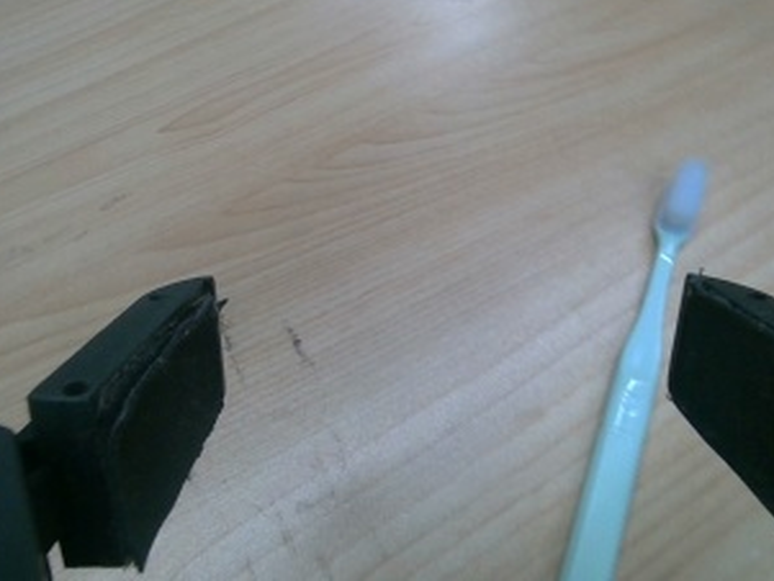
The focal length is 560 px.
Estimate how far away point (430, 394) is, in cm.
17.9
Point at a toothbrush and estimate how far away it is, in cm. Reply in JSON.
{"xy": [633, 399], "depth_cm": 17.0}
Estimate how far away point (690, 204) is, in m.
0.200
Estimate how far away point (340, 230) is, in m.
0.211
